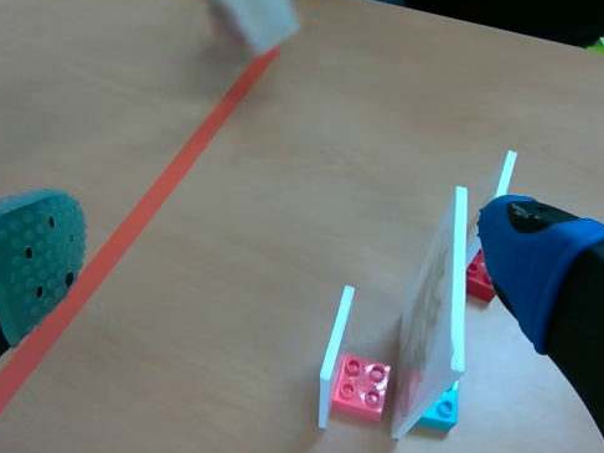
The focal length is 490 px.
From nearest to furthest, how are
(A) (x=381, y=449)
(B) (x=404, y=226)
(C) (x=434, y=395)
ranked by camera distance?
(C) (x=434, y=395) < (A) (x=381, y=449) < (B) (x=404, y=226)

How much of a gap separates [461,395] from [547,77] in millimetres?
380

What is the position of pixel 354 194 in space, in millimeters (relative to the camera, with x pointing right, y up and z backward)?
(46, 29, -429)

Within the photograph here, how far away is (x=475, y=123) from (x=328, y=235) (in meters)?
0.205

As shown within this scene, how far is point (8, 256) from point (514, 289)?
0.329 ft

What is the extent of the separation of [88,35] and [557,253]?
2.027ft

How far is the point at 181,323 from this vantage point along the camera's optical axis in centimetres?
36.3

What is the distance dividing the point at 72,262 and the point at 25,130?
17.61 inches

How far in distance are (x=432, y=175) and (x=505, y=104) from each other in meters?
0.136

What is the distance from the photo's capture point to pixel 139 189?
1.432 feet

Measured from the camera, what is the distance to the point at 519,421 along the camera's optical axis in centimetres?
31.8

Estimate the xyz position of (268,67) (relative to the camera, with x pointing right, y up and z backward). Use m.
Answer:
(-0.037, 0.177, -0.535)

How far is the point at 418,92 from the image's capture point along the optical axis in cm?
50.9

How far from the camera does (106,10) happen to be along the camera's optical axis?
60.6 cm

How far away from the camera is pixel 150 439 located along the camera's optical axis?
1.043 ft

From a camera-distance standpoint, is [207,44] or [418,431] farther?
[207,44]

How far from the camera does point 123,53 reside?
553mm

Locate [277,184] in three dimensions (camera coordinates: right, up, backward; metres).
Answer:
(-0.022, 0.038, -0.437)

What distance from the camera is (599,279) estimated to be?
80 mm

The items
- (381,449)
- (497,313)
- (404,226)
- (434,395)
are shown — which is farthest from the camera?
(404,226)

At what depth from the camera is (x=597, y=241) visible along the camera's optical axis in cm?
8.4

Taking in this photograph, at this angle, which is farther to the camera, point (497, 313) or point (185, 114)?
point (185, 114)

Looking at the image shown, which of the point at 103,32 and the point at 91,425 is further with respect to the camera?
the point at 103,32
